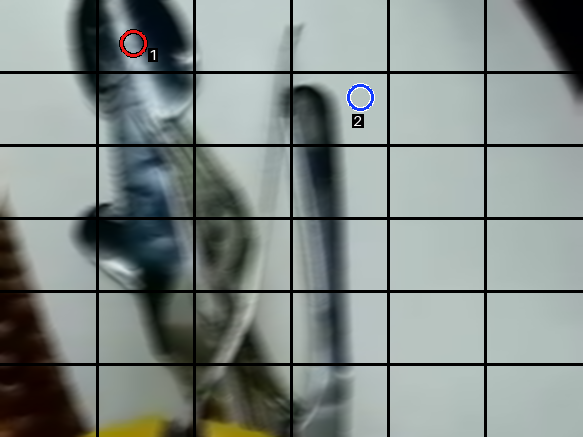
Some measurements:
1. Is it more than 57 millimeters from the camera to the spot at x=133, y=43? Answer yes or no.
Yes
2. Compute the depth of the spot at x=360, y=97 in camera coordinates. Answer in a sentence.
The z-distance from the camera to the spot at x=360, y=97 is 169 millimeters.
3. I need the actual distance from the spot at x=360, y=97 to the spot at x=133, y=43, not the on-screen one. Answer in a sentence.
Taking depth into account, the spot at x=360, y=97 and the spot at x=133, y=43 are 92 millimeters apart.
